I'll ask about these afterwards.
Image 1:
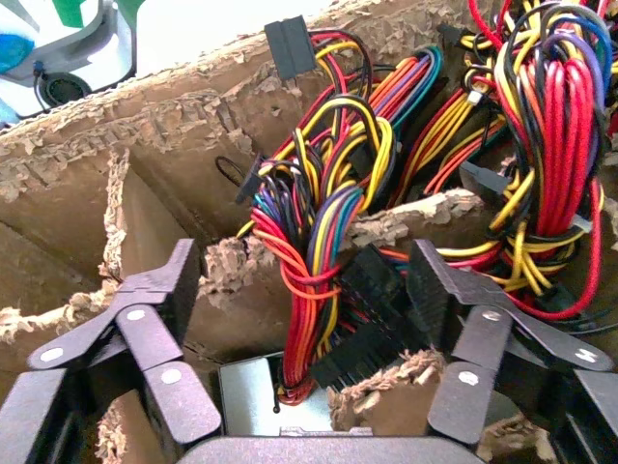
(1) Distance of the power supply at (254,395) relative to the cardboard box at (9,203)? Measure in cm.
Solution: 17.3 centimeters
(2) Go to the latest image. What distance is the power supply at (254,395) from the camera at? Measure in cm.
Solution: 23.4 centimeters
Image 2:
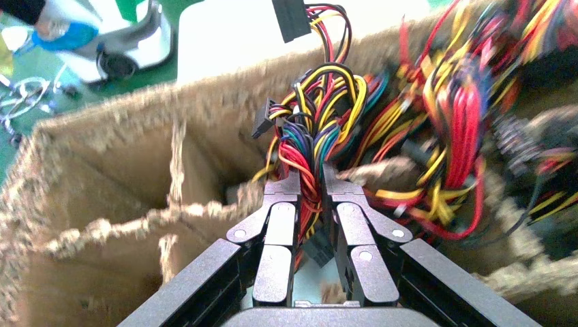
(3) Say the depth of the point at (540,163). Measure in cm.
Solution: 16.8 centimeters
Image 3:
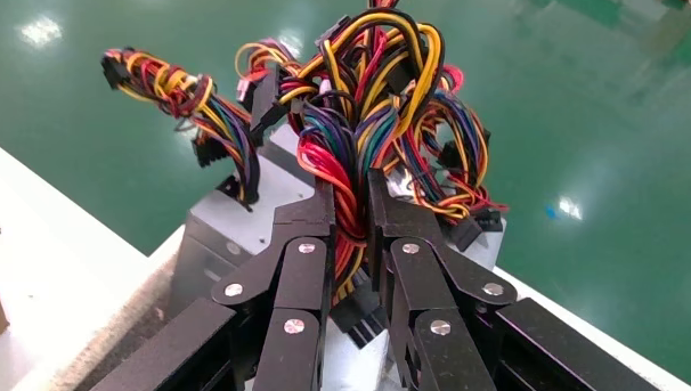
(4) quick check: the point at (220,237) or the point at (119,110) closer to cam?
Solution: the point at (220,237)
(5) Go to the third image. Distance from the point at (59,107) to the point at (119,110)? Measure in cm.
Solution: 18.2 centimeters
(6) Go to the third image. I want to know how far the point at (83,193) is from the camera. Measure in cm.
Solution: 139.4 centimeters
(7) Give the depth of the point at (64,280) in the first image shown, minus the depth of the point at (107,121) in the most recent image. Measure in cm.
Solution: -132.6 centimeters
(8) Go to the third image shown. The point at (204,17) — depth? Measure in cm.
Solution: 216.6 centimeters
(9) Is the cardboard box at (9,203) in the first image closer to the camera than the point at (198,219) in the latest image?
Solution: yes
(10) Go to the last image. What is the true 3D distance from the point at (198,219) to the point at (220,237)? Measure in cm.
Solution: 1.8 centimeters
